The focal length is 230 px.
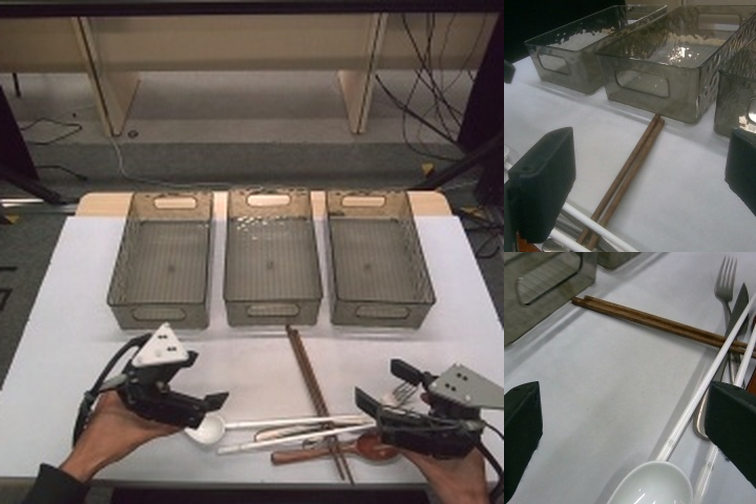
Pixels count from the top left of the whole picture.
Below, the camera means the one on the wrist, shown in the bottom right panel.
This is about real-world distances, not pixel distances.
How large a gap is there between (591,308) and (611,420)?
132 mm

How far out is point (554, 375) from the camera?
201 millimetres

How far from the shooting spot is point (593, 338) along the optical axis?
0.763ft

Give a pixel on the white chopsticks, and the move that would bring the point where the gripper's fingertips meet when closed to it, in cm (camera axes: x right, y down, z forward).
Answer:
(719, 357), offset (8.6, -2.7, 10.9)

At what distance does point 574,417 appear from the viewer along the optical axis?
0.603 ft

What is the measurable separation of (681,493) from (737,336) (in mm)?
181

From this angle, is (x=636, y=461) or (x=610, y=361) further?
(x=610, y=361)

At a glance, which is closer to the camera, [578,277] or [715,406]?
[715,406]

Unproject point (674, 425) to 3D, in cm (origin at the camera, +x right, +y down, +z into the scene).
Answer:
(3.7, 4.0, 19.7)

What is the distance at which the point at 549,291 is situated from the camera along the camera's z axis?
21.4 centimetres

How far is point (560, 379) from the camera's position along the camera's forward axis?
20.0cm

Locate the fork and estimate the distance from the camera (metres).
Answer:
[728, 284], 0.305 metres

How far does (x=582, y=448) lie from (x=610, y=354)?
0.315ft

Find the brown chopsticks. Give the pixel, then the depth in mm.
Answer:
[676, 327], 245 mm

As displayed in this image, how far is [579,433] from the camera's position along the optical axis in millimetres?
177

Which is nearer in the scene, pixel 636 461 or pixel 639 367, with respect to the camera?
pixel 636 461

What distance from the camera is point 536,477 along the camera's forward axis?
154mm

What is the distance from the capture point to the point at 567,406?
0.615ft

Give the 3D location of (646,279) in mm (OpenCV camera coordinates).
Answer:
(21, -131, 304)

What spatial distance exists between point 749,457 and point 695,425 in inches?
4.79

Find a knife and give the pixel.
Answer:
(741, 303)

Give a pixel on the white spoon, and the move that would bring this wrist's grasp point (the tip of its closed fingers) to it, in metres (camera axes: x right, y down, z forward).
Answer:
[651, 489], offset (0.017, 0.067, 0.041)
